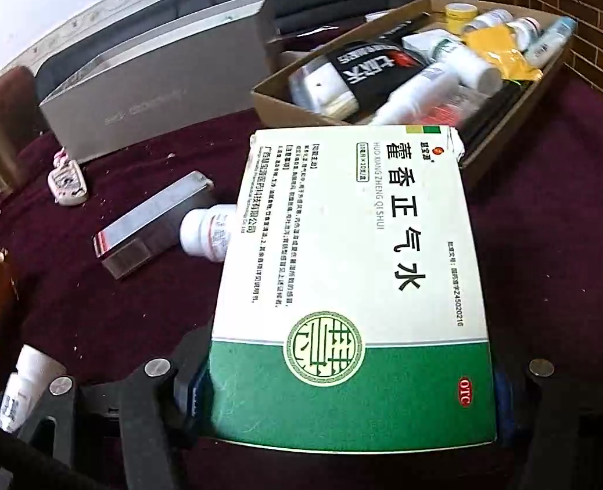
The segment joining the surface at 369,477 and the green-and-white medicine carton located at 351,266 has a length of 9.6 cm.
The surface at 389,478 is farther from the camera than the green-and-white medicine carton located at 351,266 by 2.8 cm.
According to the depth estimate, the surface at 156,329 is 20.1 cm from the camera.
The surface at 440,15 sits 35.1 cm from the camera.
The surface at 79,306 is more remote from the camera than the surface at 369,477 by 10.8 cm.
